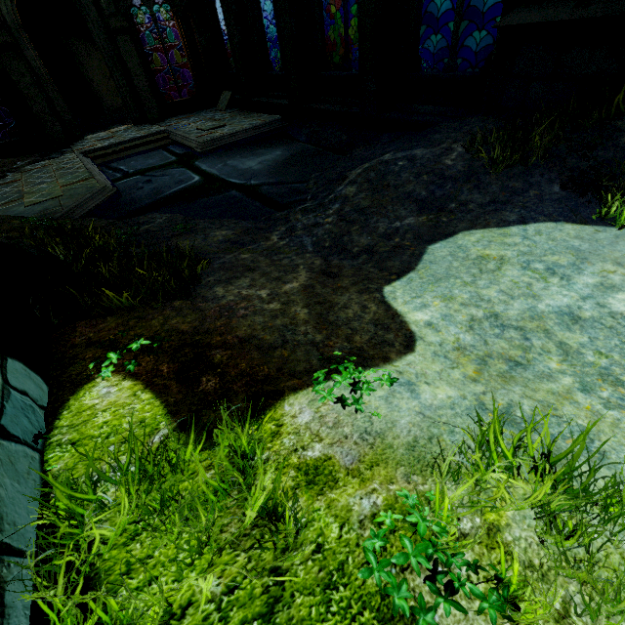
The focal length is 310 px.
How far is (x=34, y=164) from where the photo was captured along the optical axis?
9.98m

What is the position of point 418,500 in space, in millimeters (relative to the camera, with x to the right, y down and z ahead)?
(492, 873, 1451)

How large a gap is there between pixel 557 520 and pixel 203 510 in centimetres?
159

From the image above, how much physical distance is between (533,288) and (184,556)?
11.6ft

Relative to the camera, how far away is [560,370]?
8.01 ft

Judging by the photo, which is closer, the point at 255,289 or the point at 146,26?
the point at 255,289

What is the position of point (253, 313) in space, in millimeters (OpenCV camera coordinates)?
(-600, 15, 3176)

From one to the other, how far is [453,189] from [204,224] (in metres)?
4.29

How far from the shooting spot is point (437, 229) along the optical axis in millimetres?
4281

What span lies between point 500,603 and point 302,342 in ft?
6.47

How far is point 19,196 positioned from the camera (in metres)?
7.51

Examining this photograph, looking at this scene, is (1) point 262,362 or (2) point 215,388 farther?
(1) point 262,362

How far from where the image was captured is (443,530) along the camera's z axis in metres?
1.40

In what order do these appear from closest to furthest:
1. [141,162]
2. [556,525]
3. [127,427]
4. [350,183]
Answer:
[556,525]
[127,427]
[350,183]
[141,162]

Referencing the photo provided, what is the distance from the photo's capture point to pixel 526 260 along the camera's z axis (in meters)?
3.47

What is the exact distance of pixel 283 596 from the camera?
1.23 m

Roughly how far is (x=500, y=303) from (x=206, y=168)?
26.9 ft

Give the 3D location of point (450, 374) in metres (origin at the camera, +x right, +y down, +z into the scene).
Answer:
(1.07, 0.48, 2.42)

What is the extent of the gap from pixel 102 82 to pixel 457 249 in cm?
2073

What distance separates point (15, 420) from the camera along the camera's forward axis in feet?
5.65

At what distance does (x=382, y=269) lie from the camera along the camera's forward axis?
3818 millimetres

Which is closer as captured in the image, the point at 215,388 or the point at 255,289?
the point at 215,388

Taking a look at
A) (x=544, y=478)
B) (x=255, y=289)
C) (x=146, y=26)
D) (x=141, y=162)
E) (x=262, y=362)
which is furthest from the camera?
(x=146, y=26)
